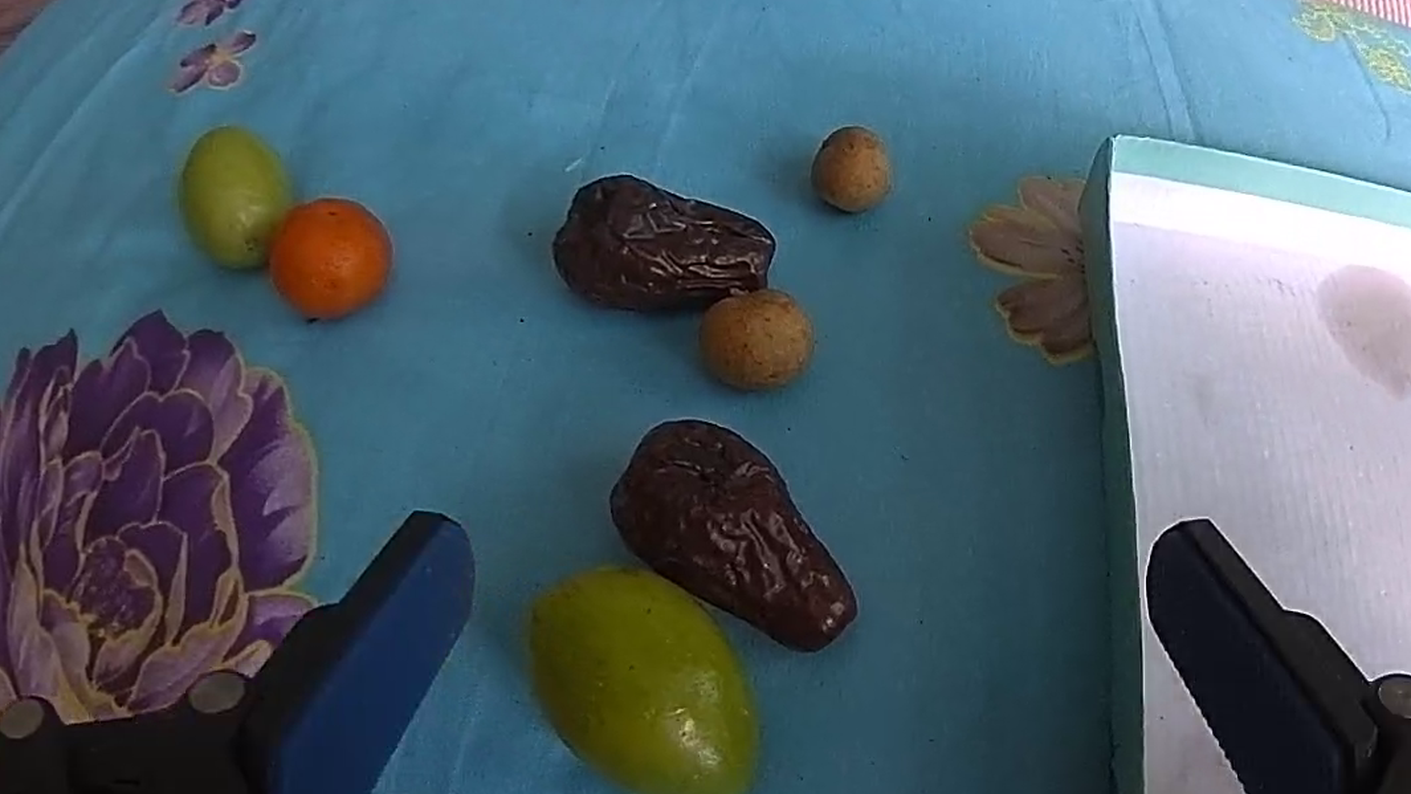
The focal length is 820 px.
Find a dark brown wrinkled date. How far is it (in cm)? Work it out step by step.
Pixel: (705, 509)
Opposite edges: (630, 461), (856, 602)
Size in pixels = √((856 - 630)² + (602 - 461)²) = 266 px
True size ≈ 5.3 cm
Depth = focal length · true size / size in pixels = 820 · 5.3 / 266 = 16.3 cm
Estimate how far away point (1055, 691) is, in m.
0.151
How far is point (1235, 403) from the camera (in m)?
0.194
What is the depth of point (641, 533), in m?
0.149
